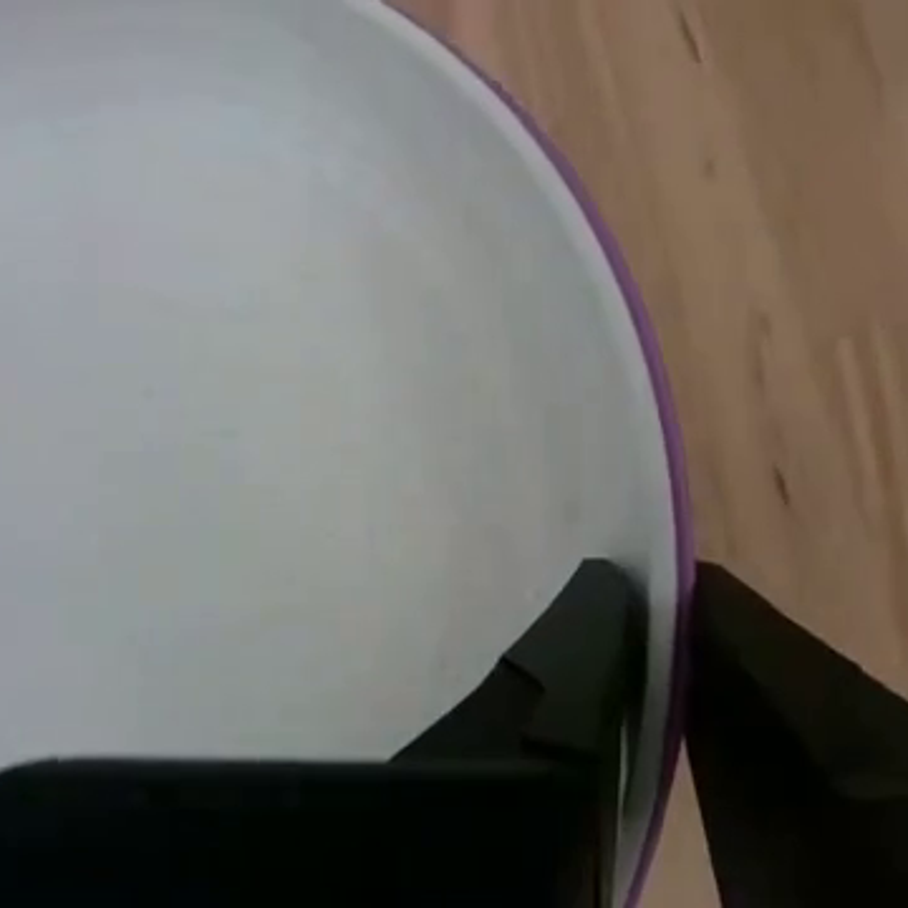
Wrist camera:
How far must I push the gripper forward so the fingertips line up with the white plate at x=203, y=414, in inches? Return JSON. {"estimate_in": 1.5}
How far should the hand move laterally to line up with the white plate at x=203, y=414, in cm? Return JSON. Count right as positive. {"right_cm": -7.0}
